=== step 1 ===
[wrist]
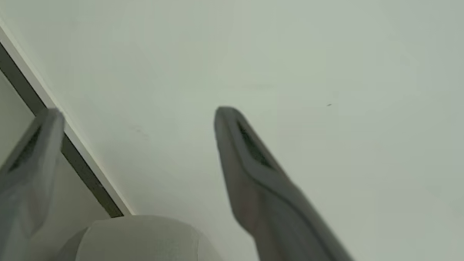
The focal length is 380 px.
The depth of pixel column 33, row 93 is 72 centimetres.
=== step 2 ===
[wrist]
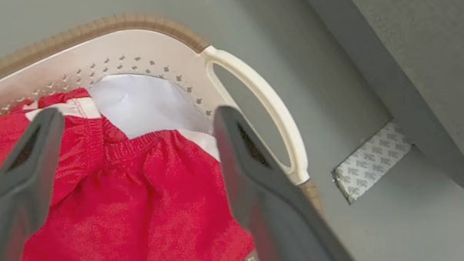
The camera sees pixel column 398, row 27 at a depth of 39 centimetres.
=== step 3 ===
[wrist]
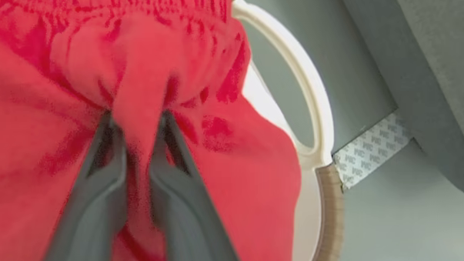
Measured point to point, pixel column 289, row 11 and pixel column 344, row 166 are 19 centimetres apart.
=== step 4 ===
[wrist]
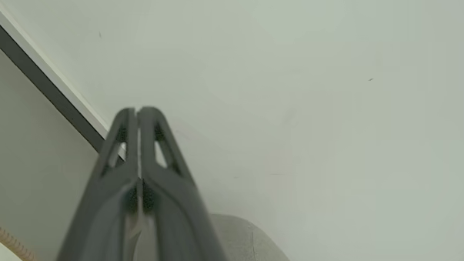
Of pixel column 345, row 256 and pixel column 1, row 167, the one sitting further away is pixel column 345, row 256.
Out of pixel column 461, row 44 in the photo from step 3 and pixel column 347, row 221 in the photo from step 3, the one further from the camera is pixel column 347, row 221 in the photo from step 3.
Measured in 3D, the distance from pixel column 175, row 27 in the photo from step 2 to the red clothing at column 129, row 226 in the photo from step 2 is 15 centimetres.
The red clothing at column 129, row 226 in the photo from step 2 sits 25 centimetres from the camera.
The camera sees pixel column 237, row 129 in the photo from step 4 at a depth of 86 centimetres.
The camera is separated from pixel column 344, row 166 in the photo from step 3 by 46 centimetres.
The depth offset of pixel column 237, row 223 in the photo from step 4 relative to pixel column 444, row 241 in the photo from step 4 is -46 centimetres.
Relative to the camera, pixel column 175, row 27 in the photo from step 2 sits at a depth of 28 centimetres.
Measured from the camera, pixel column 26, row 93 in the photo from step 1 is 73 centimetres away.
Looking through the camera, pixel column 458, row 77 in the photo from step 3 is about 38 centimetres away.
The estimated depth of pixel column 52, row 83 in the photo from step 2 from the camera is 27 centimetres.
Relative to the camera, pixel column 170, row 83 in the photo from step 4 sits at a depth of 76 centimetres.
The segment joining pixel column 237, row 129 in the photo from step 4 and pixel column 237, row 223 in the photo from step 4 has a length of 22 centimetres.
